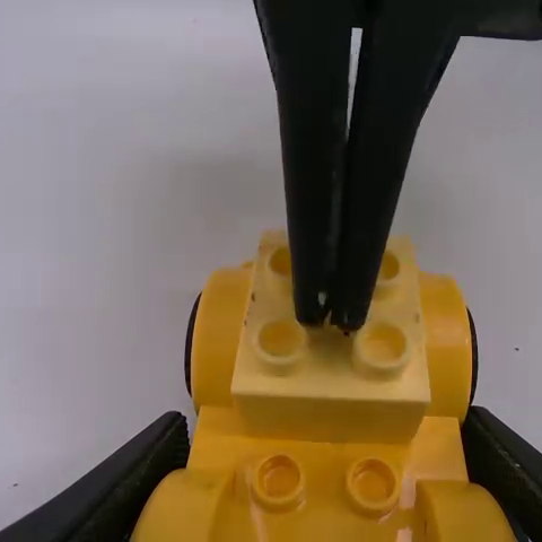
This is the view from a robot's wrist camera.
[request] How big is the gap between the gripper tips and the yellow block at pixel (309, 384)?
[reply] approximately 2.9 cm
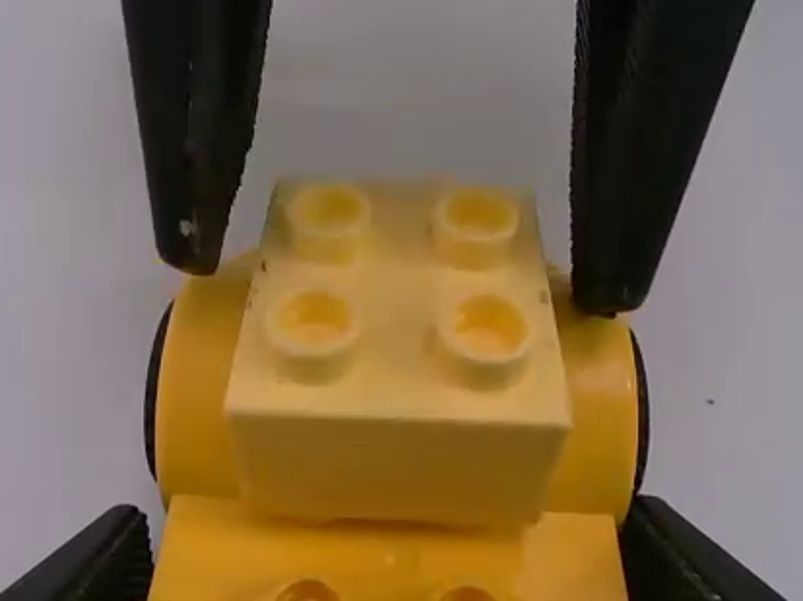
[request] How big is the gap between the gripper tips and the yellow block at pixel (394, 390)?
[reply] approximately 3.0 cm
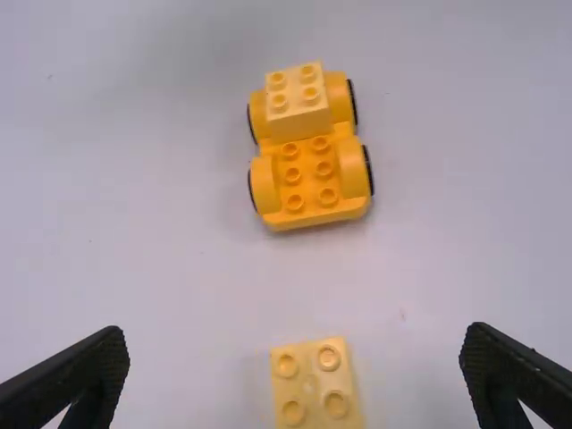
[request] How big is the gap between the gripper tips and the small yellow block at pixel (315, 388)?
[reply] approximately 5.1 cm
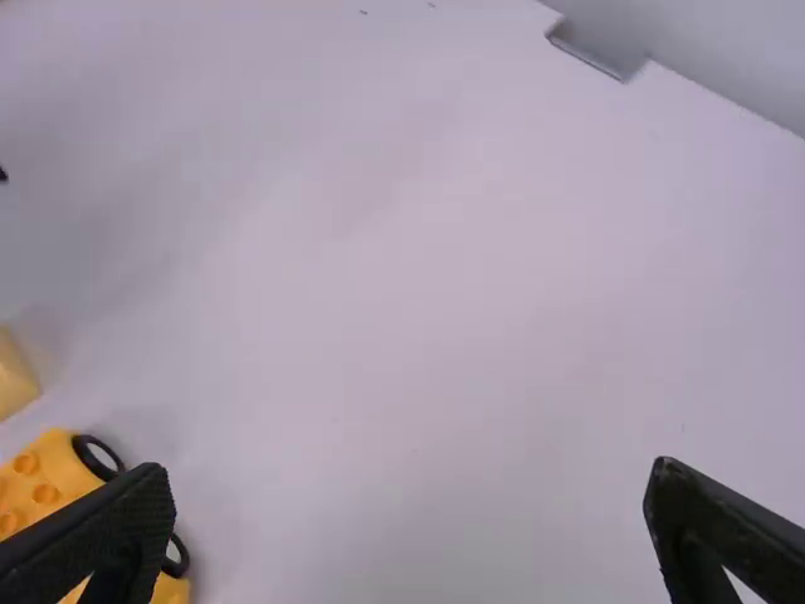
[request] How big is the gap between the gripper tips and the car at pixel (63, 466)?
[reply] approximately 16.8 cm
